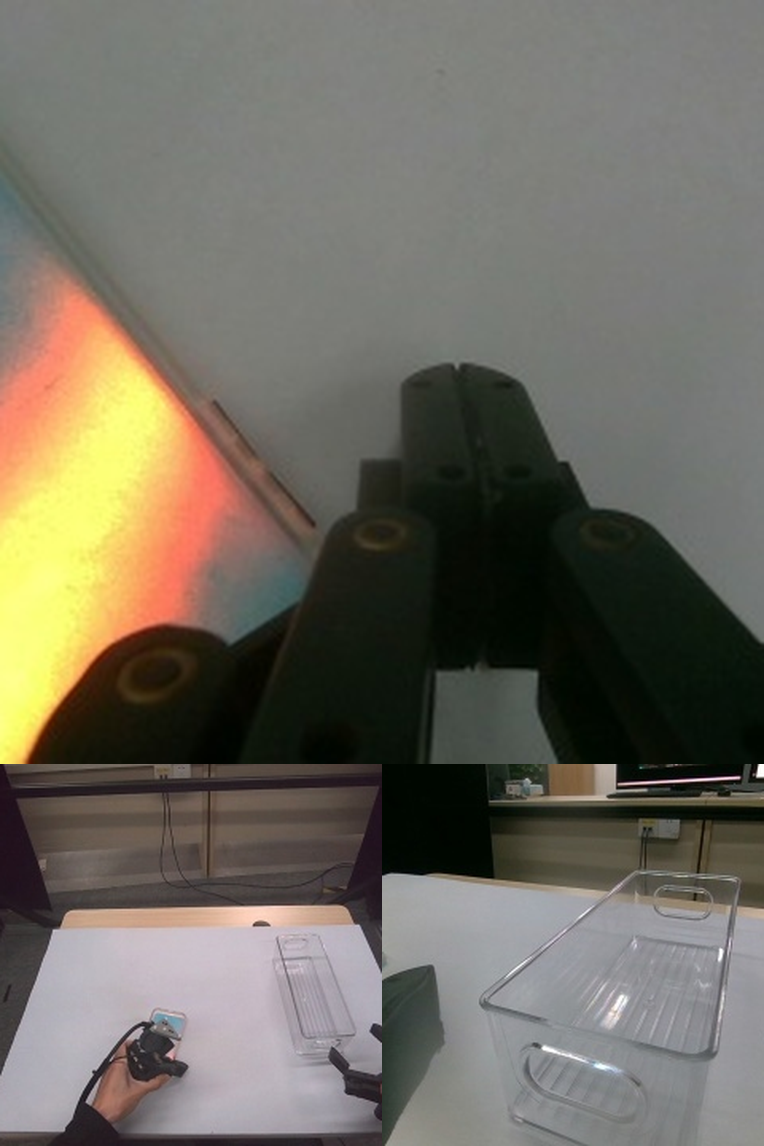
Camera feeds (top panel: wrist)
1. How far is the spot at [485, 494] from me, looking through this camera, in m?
0.076 m
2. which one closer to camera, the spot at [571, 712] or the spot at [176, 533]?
the spot at [571, 712]
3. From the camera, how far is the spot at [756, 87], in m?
0.152 m
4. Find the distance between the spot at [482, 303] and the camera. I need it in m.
0.125 m
